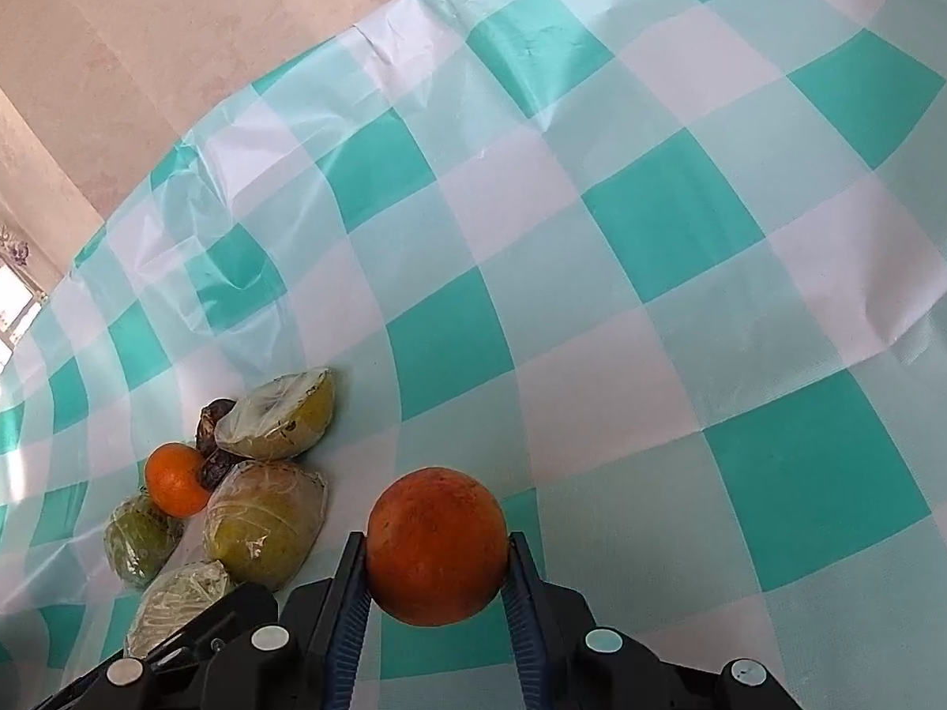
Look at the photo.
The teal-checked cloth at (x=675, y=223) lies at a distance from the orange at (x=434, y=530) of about 6 inches.
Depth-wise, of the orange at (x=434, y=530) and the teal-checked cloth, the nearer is the orange.
